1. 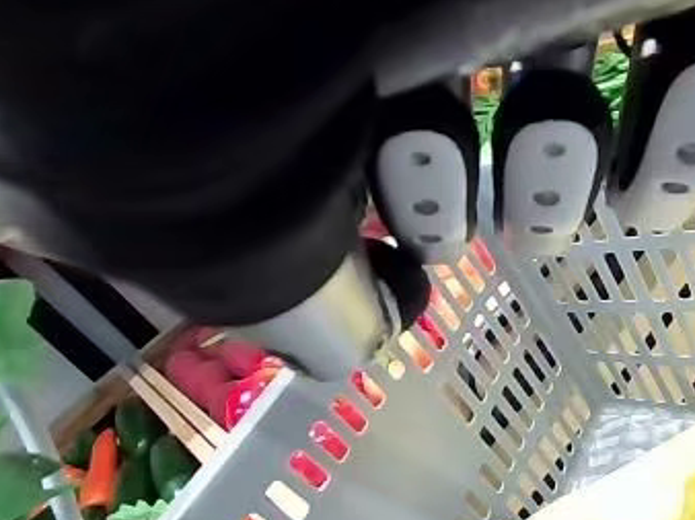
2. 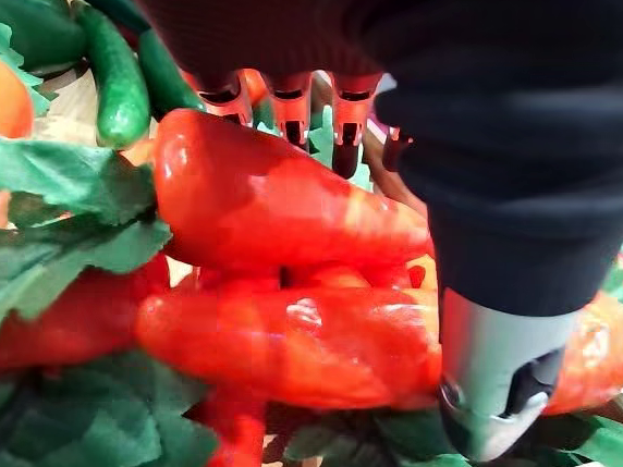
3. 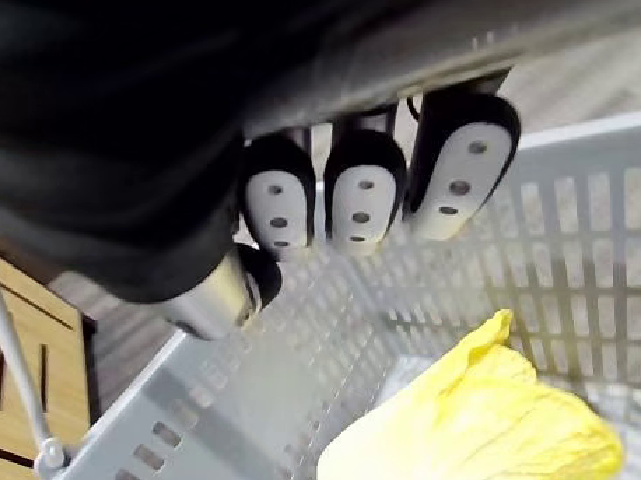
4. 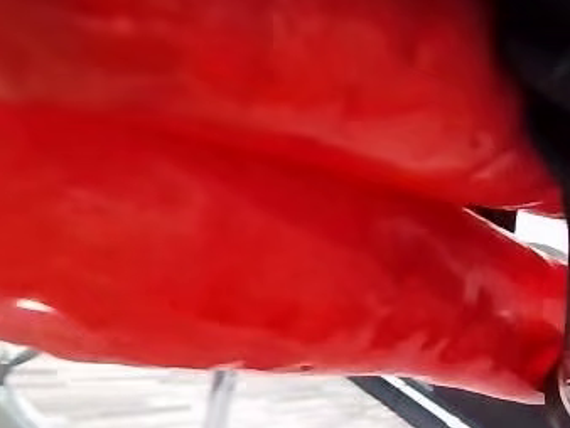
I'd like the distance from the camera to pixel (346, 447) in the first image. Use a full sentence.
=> Pixel (346, 447) in the first image sits 26.5 centimetres from the camera.
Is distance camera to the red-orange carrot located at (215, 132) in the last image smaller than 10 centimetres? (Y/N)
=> Y
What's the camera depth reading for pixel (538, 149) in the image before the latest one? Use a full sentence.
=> Measured from the camera, pixel (538, 149) in the image before the latest one is 21.9 centimetres away.
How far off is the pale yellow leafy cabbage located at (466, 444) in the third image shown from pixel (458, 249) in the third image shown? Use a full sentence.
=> A string stretched from pixel (458, 249) in the third image shown to the pale yellow leafy cabbage located at (466, 444) in the third image shown would measure 11.8 centimetres.
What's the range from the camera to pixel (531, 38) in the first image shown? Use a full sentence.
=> Relative to the camera, pixel (531, 38) in the first image shown sits at a depth of 6.0 centimetres.
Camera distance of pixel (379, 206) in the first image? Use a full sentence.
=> Relative to the camera, pixel (379, 206) in the first image sits at a depth of 10.1 centimetres.
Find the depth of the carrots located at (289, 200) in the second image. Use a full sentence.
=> Relative to the camera, the carrots located at (289, 200) in the second image sits at a depth of 9.5 centimetres.
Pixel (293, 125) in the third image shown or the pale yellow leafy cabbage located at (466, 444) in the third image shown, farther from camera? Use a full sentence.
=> Of pixel (293, 125) in the third image shown and the pale yellow leafy cabbage located at (466, 444) in the third image shown, the more remote from the camera is the pale yellow leafy cabbage located at (466, 444) in the third image shown.
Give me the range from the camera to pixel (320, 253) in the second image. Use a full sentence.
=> Pixel (320, 253) in the second image appears at a camera distance of 10.3 centimetres.
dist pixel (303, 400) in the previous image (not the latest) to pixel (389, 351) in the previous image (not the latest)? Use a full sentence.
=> The distance separating pixel (303, 400) in the previous image (not the latest) and pixel (389, 351) in the previous image (not the latest) is roughly 10.7 centimetres.
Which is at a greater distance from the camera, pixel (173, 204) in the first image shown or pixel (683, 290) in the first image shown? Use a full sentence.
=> Measured from the camera, the farther of pixel (173, 204) in the first image shown and pixel (683, 290) in the first image shown is pixel (683, 290) in the first image shown.
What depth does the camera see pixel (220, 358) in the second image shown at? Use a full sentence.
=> Pixel (220, 358) in the second image shown appears at a camera distance of 8.6 centimetres.
